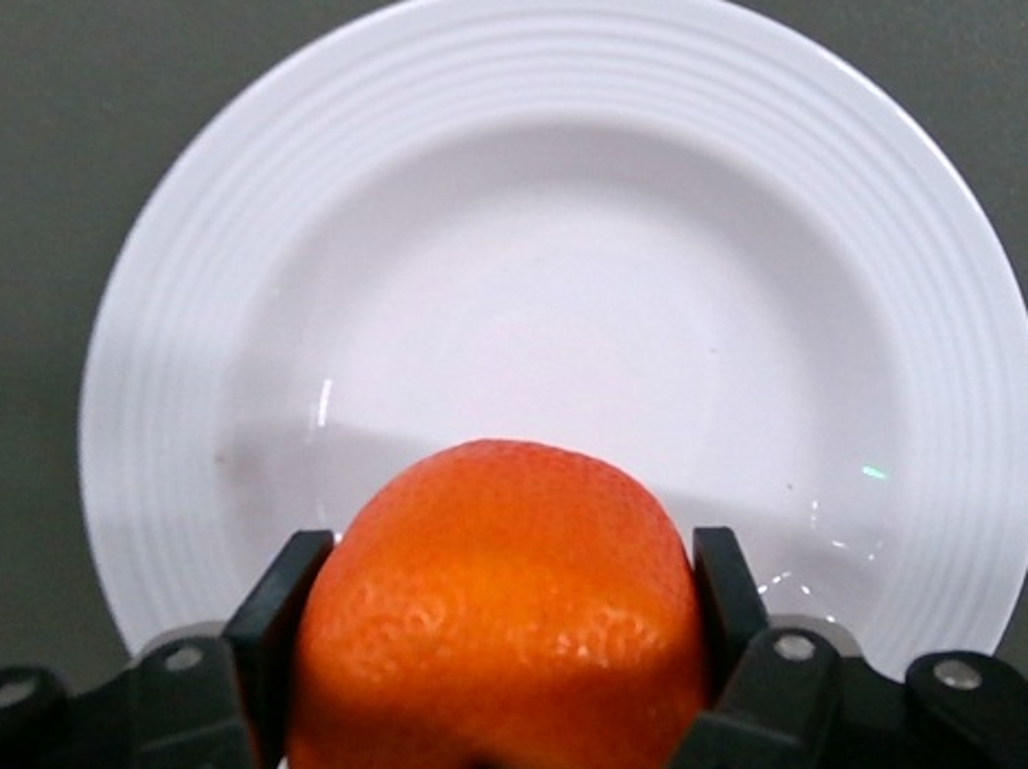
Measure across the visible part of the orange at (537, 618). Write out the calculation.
Actual span ≈ 5.6 cm
Opposite edges: (303, 618), (698, 618)
Span in pixels = 698 - 303 = 395 px
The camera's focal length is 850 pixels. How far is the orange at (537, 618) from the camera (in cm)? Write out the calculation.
Distance from the camera = focal length · actual span / span in pixels = 850 · 5.6 / 395 = 12.1 cm
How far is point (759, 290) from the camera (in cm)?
20.9
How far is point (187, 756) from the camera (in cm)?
8.6
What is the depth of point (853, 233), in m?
0.194
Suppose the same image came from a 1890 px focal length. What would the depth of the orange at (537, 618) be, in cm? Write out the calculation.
Distance from the camera = focal length · actual span / span in pixels = 1890 · 5.6 / 395 = 26.8 cm
